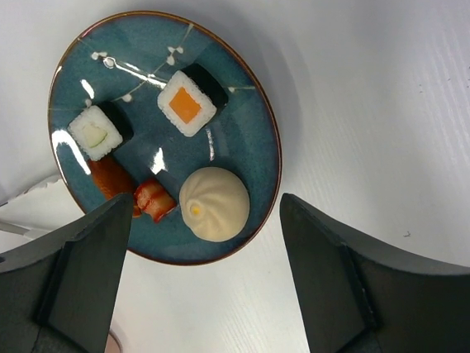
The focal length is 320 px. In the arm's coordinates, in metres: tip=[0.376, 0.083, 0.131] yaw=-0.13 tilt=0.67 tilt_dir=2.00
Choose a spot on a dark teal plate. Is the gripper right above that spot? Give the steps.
Dark teal plate: pixel (151, 45)
Where the gripper would land: (259, 146)
Error right in the image ~ -0.085 m
Error up in the image ~ 0.071 m
Image right, in the arm's axes = (cos(yaw), sin(yaw)) = (cos(-0.13), sin(-0.13)) = (0.992, -0.130)
Image up, in the arm's axes = (-sin(yaw), cos(yaw)) = (0.130, 0.992)
Move = error right * image right + error up * image up = -0.085 * (0.992, -0.130) + 0.071 * (0.130, 0.992) = (-0.075, 0.081) m
Goal = tip + move = (0.376, 0.083) + (-0.075, 0.081) = (0.301, 0.164) m
Distance to move = sqrt((-0.075)**2 + 0.081**2) = 0.110 m
Lined up (within 0.02 m)? 0.110 >= 0.02, so no
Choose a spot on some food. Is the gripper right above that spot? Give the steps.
Food: pixel (214, 195)
Where the gripper would land: (259, 146)
Error right in the image ~ -0.027 m
Error up in the image ~ -0.035 m
Image right, in the arm's axes = (cos(yaw), sin(yaw)) = (cos(-0.13), sin(-0.13)) = (0.992, -0.130)
Image up, in the arm's axes = (-sin(yaw), cos(yaw)) = (0.130, 0.992)
Move = error right * image right + error up * image up = -0.027 * (0.992, -0.130) + (-0.035) * (0.130, 0.992) = (-0.031, -0.031) m
Goal = tip + move = (0.376, 0.083) + (-0.031, -0.031) = (0.345, 0.052) m
Distance to move = sqrt((-0.031)**2 + (-0.031)**2) = 0.044 m
Lined up (within 0.02 m)? 0.044 >= 0.02, so no
